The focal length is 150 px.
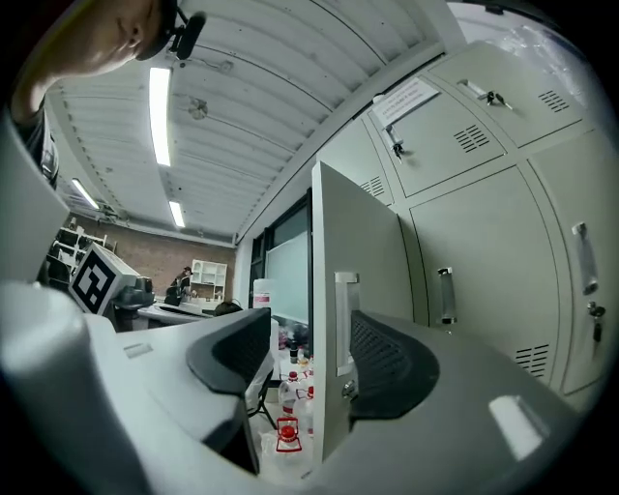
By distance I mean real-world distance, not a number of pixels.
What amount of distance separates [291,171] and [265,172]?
1.613 ft

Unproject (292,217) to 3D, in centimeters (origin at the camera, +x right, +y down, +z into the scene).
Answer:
(-29.4, -48.2, 256.0)

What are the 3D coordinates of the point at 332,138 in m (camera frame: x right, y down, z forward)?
(0.243, -1.108, 1.333)

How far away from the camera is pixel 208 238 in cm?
390.4

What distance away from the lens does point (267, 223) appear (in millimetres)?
3166

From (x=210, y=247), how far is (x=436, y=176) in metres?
5.025

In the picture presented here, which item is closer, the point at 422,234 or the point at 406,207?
the point at 422,234

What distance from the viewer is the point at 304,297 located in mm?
1843

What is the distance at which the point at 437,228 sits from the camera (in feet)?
0.783

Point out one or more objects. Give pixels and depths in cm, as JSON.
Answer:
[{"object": "door", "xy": [360, 281], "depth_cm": 16.4}]

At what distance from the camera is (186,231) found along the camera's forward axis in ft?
11.711

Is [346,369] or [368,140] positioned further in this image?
[368,140]

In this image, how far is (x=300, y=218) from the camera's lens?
232.7 cm

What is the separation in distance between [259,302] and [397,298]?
158.8 cm

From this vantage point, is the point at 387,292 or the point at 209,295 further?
the point at 209,295

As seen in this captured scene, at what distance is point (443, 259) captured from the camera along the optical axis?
0.730 feet

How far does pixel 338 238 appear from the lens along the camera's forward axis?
0.159 metres

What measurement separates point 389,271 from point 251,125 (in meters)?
1.959
